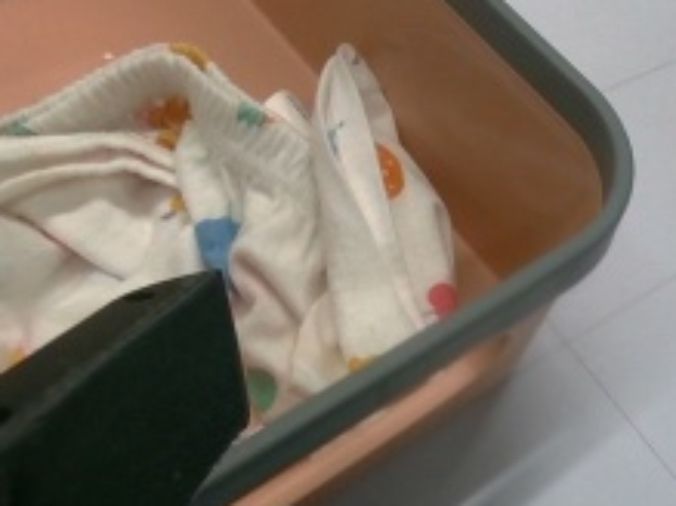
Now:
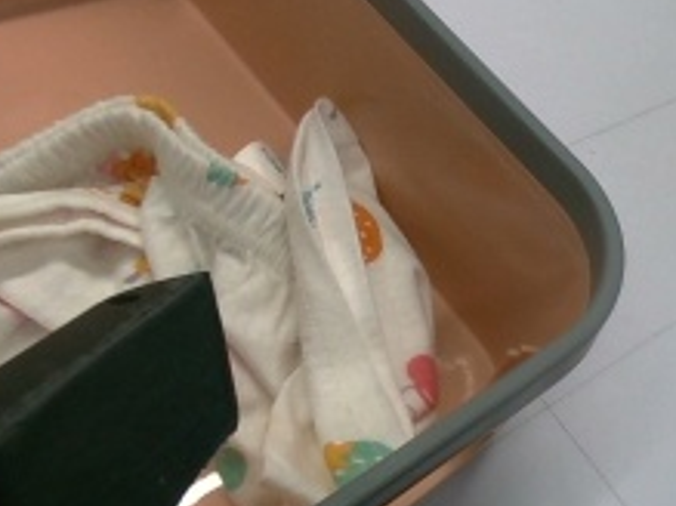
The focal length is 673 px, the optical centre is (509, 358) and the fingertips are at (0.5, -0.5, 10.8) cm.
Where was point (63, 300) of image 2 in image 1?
[105, 235]
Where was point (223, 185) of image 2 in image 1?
[252, 124]
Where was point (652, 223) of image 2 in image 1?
[671, 170]
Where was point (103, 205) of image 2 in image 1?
[141, 146]
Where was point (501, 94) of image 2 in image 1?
[516, 23]
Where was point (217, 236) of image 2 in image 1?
[247, 173]
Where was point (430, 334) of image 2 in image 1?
[450, 265]
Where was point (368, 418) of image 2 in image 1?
[391, 336]
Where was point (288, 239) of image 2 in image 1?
[314, 174]
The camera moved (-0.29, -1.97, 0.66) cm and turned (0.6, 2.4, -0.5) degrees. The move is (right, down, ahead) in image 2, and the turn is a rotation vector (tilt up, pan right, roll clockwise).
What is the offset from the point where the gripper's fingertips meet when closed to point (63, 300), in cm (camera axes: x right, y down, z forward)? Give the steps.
Match in image 1: (105, 235)
Lens distortion: small
Without the rotation = (105, 235) rotated by (-0.6, -2.4, 0.5) degrees = (68, 235)
Shift in y = 235 − 300 = -65 px
Pixels from centre = 235 − 358 = -123 px
Depth = (focal length × move down − pixels from centre × move ahead) ÷ shift = (673 × (-1.97) − (-123) × 0.66) ÷ (-65) = (-1325.81 − (-81.18)) ÷ (-65) = -1244.63 ÷ (-65) = 19.1 cm
Right of the camera ≈ -12.8 cm
Down from the camera ≈ -1.7 cm
Offset = (right, down, depth) − fingertips = (-12.8, -1.7, 19.1) − (0.5, -0.5, 10.8) = (-13.3, -1.2, 8.3) cm
Between the fingers? no
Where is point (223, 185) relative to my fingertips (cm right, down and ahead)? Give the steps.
Match in image 1: (252, 124)
Lens distortion: small
Without the rotation = (252, 124) rotated by (-0.6, -2.4, 0.5) degrees = (222, 126)
Shift in y = 126 − 185 = -59 px
Pixels from centre = 126 − 358 = -232 px
Depth = (focal length × move down − pixels from centre × move ahead) ÷ shift = (673 × (-1.97) − (-232) × 0.66) ÷ (-59) = (-1325.81 − (-153.12)) ÷ (-59) = -1172.69 ÷ (-59) = 19.9 cm
Right of the camera = (x − centre x) × depth ÷ focal length = (223 − 509) × 19.9 ÷ 673 = -8.5 cm
Down from the camera = (y − centre y) × depth ÷ focal length = (185 − 358) × 19.9 ÷ 673 = -5.1 cm
Offset = (right, down, depth) − fingertips = (-8.5, -5.1, 19.9) − (0.5, -0.5, 10.8) = (-9.0, -4.6, 9.1) cm
Between the fingers? no
